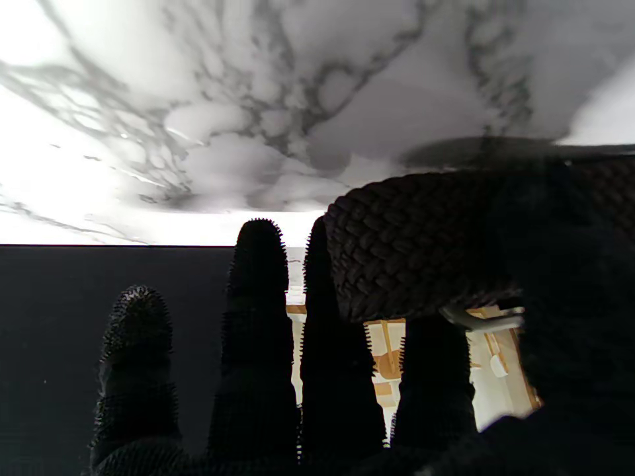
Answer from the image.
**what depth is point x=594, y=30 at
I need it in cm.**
approximately 6.1 cm

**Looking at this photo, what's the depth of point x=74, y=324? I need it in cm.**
approximately 17.9 cm

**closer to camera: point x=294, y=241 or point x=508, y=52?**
point x=508, y=52

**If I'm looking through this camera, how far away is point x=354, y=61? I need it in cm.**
approximately 6.8 cm

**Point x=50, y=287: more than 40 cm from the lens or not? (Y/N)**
N

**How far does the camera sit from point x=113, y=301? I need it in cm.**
approximately 18.3 cm

